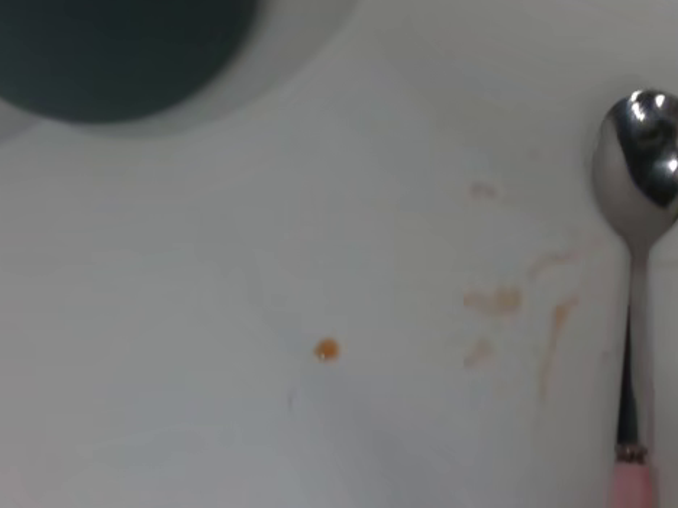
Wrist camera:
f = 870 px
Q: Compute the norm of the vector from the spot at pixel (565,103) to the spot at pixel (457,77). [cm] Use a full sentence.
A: In the real scene, the spot at pixel (565,103) and the spot at pixel (457,77) are separated by 3.1cm, point to point.
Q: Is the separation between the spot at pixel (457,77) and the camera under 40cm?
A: yes
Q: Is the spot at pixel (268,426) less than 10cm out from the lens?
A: no
